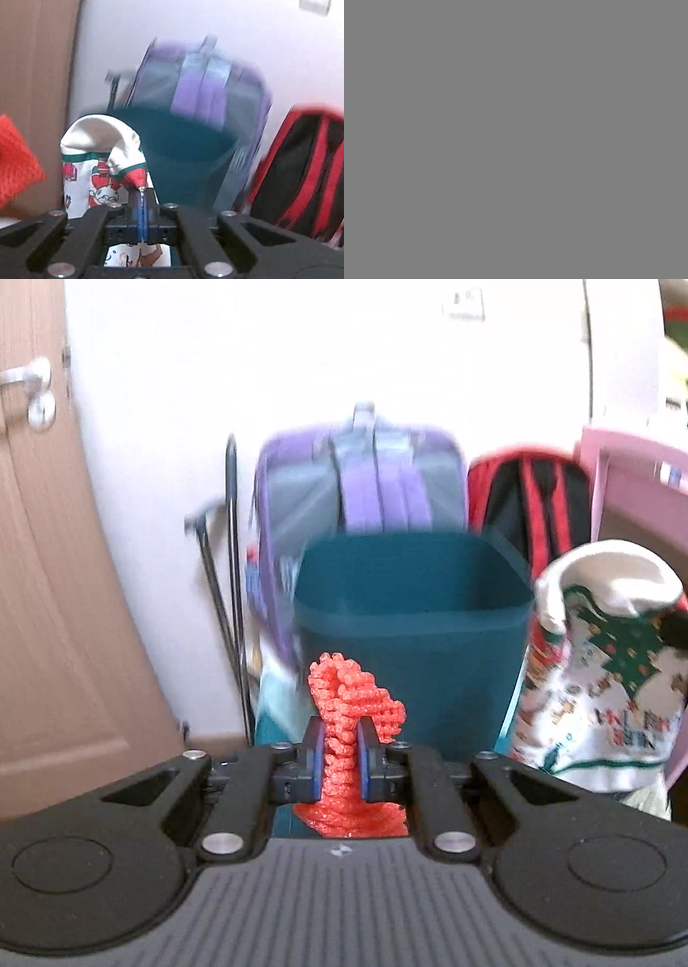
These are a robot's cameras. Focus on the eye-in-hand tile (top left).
the printed paper cup at (96,169) depth estimate	15.5 centimetres
range to point (317,69)	60.6 centimetres
point (328,152) depth value	57.4 centimetres
point (46,227) camera range	7.4 centimetres
dist the printed paper cup at (96,169) to point (197,173)	16.3 centimetres
nearer item, point (186,22) vs point (44,189)	point (186,22)
